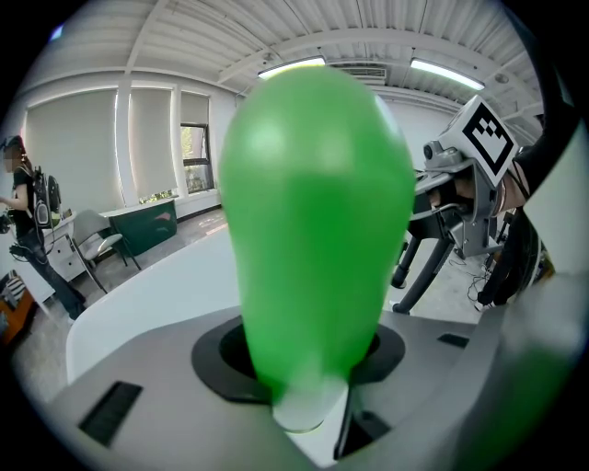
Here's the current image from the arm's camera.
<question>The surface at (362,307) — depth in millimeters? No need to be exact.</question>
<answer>approximately 61mm</answer>
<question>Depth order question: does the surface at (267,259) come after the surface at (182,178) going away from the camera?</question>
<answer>no</answer>
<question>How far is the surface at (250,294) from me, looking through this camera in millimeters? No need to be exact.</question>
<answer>approximately 64mm</answer>
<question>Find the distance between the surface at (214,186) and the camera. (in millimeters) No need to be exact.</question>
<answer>approximately 2739mm</answer>
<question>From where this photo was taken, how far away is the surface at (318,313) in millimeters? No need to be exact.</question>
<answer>approximately 59mm</answer>
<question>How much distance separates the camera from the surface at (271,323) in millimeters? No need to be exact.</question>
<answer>approximately 61mm</answer>
